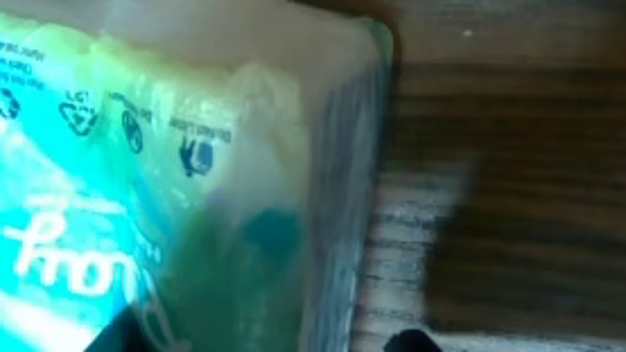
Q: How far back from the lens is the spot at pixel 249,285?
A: 0.076 m
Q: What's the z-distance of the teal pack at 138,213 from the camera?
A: 0.078 m
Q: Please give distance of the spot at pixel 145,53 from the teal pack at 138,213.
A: 0.017 m
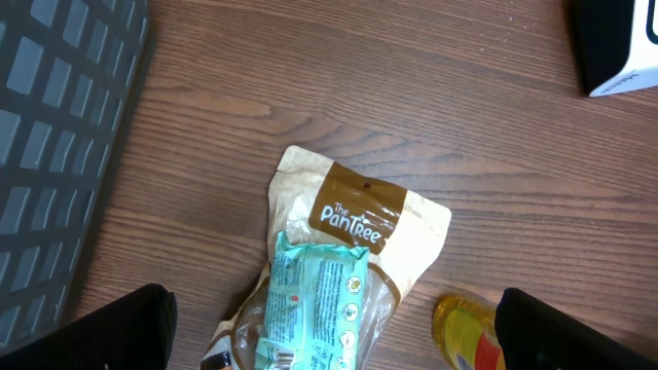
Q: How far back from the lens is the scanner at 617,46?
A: 0.281 m
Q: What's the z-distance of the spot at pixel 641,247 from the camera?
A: 0.324 m
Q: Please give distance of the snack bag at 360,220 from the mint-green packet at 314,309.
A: 0.077 m
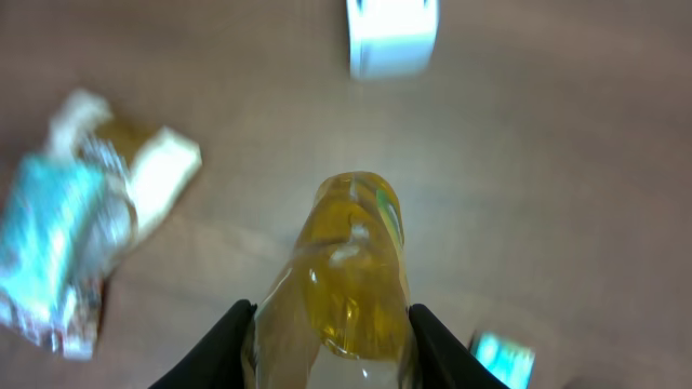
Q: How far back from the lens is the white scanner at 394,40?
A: 0.347 m
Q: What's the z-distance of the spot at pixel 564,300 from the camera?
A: 0.358 m
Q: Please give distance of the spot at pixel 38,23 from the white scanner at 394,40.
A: 0.401 m
